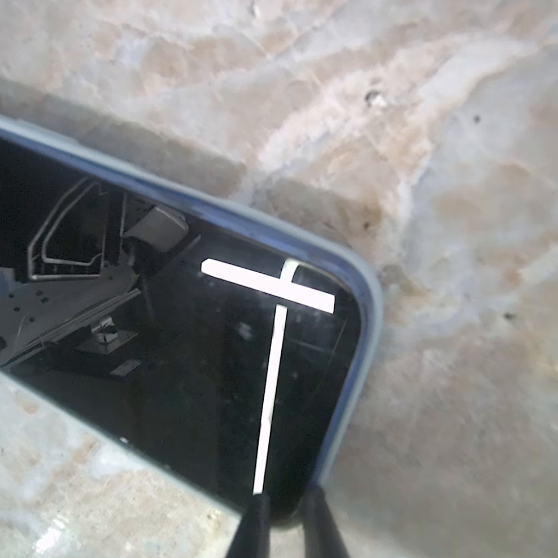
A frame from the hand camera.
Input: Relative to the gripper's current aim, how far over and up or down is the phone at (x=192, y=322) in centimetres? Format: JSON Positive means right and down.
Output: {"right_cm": -2.3, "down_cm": -3.9}
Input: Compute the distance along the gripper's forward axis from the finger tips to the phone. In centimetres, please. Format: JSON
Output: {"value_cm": 2.3}
